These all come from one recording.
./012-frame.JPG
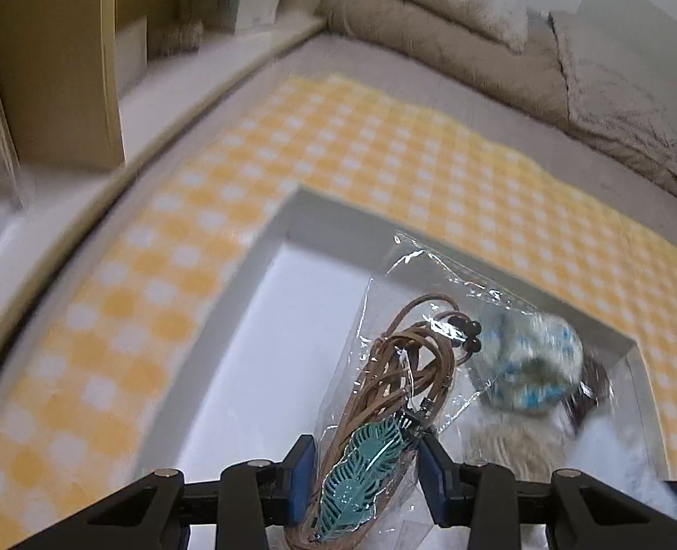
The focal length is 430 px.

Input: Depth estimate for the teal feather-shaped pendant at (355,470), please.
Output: Approximately 12.6 centimeters
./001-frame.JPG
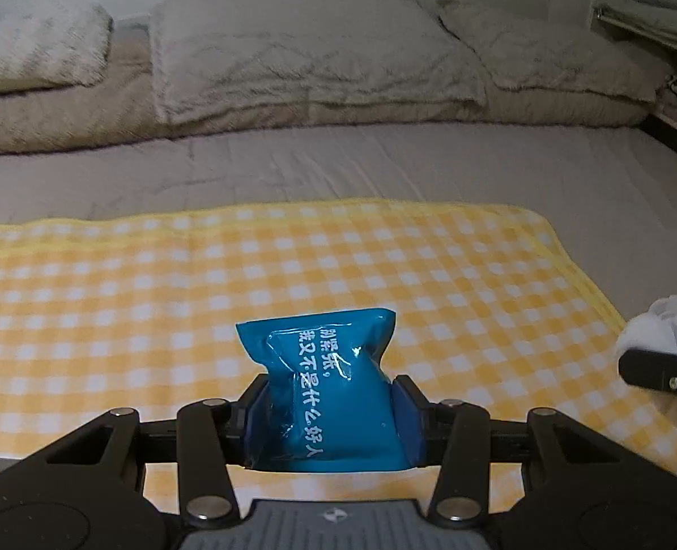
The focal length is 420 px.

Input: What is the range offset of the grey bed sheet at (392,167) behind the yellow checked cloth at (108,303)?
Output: Approximately 28.0 centimeters
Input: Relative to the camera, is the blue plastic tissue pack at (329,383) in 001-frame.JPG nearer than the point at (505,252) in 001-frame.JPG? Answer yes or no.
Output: Yes
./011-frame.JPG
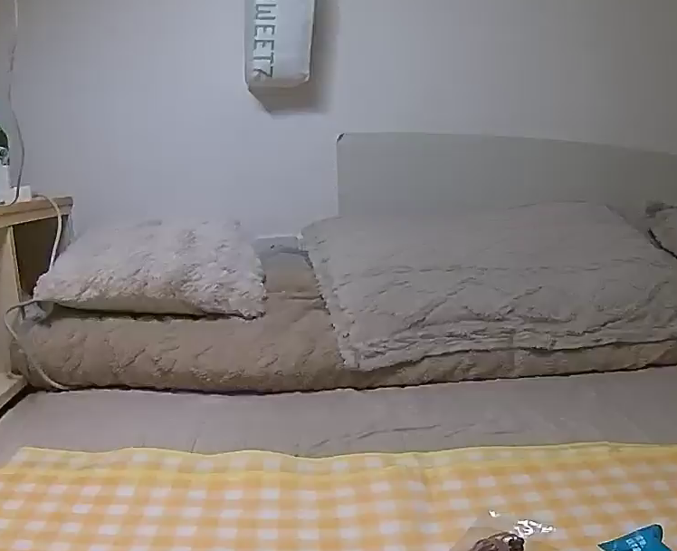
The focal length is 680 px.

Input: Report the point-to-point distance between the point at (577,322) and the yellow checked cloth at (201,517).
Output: Approximately 74.2 centimeters
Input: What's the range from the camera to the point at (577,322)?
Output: Approximately 110.5 centimeters
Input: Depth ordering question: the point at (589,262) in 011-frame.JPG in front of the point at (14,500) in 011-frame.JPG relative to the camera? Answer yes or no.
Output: No
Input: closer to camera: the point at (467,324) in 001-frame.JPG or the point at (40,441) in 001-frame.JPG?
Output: The point at (40,441) in 001-frame.JPG
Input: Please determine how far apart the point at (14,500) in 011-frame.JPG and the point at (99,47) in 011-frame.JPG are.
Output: Approximately 103.0 centimeters
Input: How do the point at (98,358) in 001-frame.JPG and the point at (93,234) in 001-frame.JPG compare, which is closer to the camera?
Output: The point at (98,358) in 001-frame.JPG
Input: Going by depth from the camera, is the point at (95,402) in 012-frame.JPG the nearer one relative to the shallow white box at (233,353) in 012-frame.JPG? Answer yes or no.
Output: Yes
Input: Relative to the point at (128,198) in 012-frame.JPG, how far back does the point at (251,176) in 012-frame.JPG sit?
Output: Approximately 5.2 centimeters
